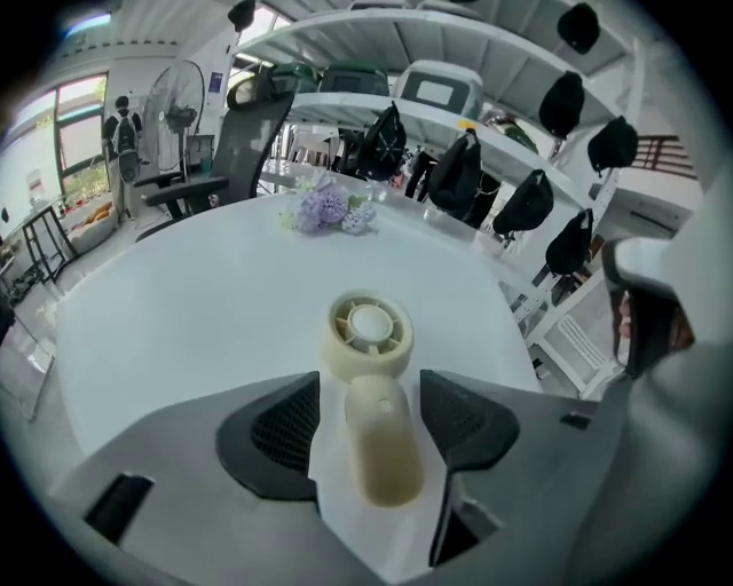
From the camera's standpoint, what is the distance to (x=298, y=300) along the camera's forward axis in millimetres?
176

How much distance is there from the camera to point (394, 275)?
0.844 feet

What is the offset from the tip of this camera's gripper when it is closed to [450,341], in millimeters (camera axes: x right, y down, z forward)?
(84, 5, 73)

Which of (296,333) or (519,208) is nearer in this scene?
(296,333)

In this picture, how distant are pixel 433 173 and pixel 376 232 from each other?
310 millimetres

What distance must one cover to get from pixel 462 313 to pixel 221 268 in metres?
0.327

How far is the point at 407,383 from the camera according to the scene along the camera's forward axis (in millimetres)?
135

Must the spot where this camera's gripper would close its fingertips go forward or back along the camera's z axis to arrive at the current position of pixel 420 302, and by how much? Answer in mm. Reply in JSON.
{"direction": "forward", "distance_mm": 114}

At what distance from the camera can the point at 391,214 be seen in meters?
0.636

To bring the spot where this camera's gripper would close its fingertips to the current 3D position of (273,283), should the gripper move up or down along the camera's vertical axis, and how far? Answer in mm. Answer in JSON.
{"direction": "up", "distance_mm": 62}

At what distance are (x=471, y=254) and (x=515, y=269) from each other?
418mm

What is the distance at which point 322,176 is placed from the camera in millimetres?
264

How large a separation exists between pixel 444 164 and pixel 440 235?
0.248 metres

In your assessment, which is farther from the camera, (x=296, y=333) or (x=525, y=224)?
(x=525, y=224)

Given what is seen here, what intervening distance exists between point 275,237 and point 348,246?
12.2cm

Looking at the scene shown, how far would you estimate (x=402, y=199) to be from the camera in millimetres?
934

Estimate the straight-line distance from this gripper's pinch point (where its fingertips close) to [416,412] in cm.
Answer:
5.6

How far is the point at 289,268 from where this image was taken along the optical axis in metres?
0.209

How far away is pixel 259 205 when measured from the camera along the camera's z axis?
1.099 ft

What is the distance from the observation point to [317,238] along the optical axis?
28.1 centimetres

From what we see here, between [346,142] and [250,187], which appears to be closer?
[250,187]

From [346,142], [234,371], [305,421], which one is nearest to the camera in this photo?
[305,421]

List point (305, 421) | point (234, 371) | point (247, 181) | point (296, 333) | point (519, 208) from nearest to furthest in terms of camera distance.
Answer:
point (305, 421) < point (234, 371) < point (296, 333) < point (519, 208) < point (247, 181)

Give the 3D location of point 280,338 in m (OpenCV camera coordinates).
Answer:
(-0.080, 0.042, 0.139)

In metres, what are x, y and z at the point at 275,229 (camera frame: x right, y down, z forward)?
(-0.167, -0.108, 0.272)

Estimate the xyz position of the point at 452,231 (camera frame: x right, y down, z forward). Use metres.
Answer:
(0.367, -0.264, 0.706)

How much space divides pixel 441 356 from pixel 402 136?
630mm
